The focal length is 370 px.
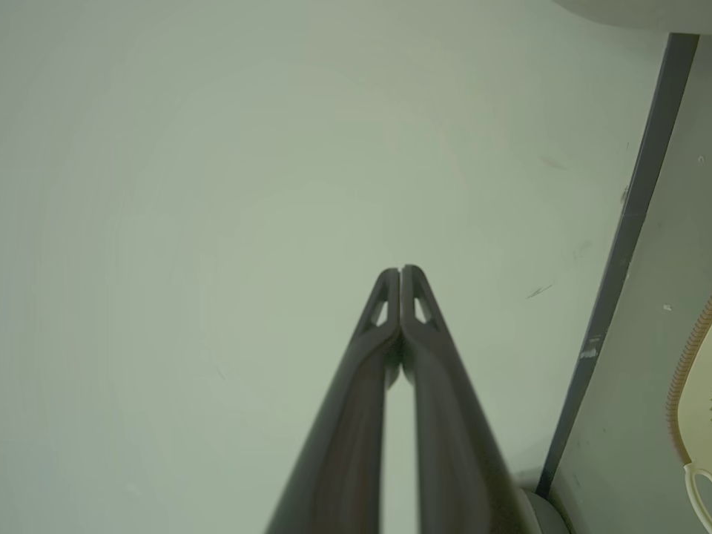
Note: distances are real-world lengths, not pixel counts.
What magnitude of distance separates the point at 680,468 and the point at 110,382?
104.1 cm

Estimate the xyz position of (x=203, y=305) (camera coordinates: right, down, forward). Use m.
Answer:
(-0.259, 0.065, 0.646)

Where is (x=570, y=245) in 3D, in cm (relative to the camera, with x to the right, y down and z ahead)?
(37.3, -3.8, 61.9)

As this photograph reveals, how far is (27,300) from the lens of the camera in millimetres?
610

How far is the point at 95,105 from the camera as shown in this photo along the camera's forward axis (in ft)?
1.494

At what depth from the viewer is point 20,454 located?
85.2cm

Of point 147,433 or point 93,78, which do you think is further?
point 147,433

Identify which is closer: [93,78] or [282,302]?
[93,78]

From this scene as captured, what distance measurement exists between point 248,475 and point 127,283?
642 millimetres

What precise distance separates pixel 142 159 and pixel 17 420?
688mm

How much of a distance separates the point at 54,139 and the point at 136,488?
912 mm

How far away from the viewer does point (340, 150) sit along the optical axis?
0.508 m

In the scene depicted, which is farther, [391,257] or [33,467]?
[33,467]

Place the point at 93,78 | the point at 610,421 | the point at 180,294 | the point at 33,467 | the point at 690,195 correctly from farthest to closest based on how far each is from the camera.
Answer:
the point at 33,467
the point at 610,421
the point at 180,294
the point at 690,195
the point at 93,78

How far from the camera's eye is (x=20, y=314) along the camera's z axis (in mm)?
624

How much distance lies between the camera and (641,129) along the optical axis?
0.506 metres

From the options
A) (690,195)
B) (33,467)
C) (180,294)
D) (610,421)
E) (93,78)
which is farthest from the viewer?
(33,467)

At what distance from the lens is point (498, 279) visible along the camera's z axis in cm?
65.5

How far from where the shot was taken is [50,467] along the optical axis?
2.923 ft

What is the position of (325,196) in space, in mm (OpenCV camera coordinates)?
(-44, -103, 546)

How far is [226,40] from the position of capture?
0.426m

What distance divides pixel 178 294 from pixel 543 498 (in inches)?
46.22

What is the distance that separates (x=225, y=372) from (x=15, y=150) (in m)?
0.480
